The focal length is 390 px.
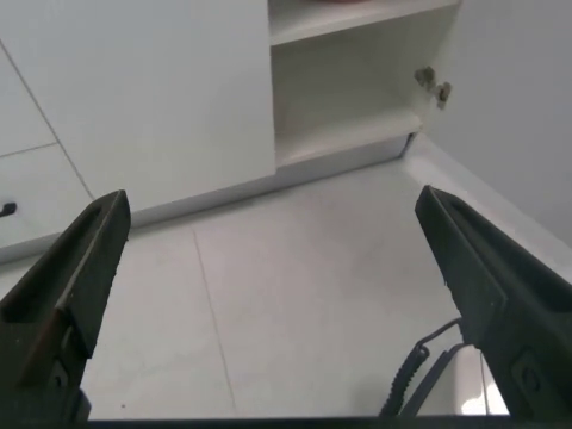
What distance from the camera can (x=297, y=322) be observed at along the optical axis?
758mm

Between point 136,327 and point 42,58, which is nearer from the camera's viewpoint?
point 42,58

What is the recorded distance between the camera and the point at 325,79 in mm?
1056

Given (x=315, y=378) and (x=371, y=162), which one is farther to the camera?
(x=371, y=162)

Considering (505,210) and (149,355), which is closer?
(149,355)

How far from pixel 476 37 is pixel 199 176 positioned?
0.58 meters

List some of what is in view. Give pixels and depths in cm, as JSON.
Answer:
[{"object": "floor tiles", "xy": [261, 310], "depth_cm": 77.4}]

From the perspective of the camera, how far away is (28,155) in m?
0.63

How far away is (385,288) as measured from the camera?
0.81m

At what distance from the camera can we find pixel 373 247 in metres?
0.88

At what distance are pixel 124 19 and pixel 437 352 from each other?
2.461ft

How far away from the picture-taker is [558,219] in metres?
0.73

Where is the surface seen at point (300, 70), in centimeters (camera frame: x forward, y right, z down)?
(108.3, 3.8, -39.7)

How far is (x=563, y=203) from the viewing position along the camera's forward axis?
70.8 centimetres

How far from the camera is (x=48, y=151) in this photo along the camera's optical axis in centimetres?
63.6

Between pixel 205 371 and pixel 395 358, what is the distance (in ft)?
1.13

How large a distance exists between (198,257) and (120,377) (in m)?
0.29

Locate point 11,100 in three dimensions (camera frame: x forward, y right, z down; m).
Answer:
(0.553, -0.424, -0.177)
